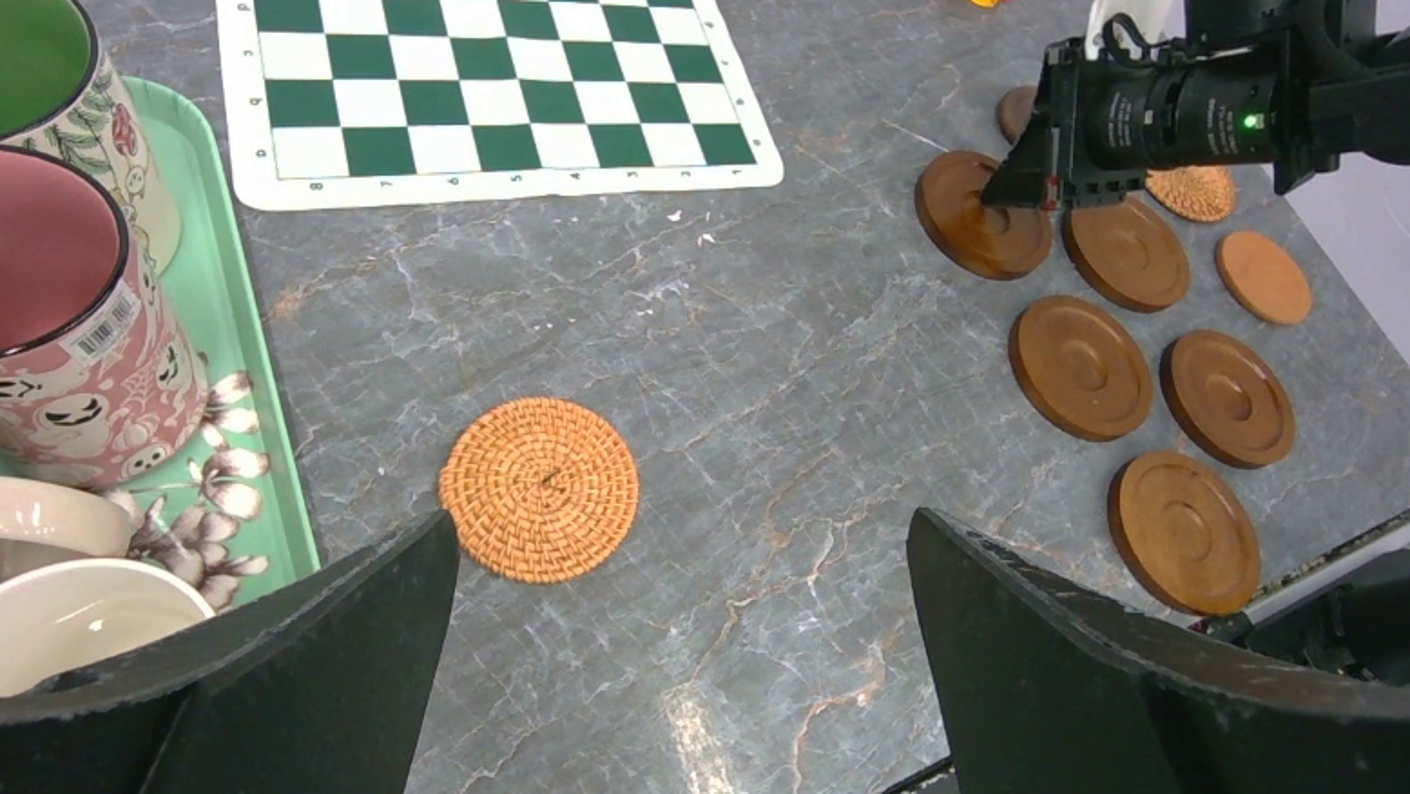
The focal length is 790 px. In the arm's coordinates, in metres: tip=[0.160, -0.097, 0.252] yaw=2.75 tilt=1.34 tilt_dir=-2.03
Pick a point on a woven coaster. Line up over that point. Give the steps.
Woven coaster: at (537, 479)
Going straight down, the gripper lands at: (541, 698)
Error right in the picture ≈ -0.011 m
Error up in the picture ≈ 0.105 m
Picture right, in the arm's axes = (cos(yaw), sin(yaw)) = (cos(2.75), sin(2.75)) = (-0.924, 0.382)
Picture up, in the arm's axes = (-sin(yaw), cos(yaw)) = (-0.382, -0.924)
Move = error right · picture right + error up · picture up = -0.011 · (-0.924, 0.382) + 0.105 · (-0.382, -0.924) = (-0.030, -0.101) m
Target = tip + move = (0.160, -0.097) + (-0.030, -0.101) = (0.130, -0.198) m
Length of the move = √((-0.030)² + (-0.101)²) = 0.105 m
Lined up before moving (within 0.02 m)? 0.105 ≥ 0.02, so no
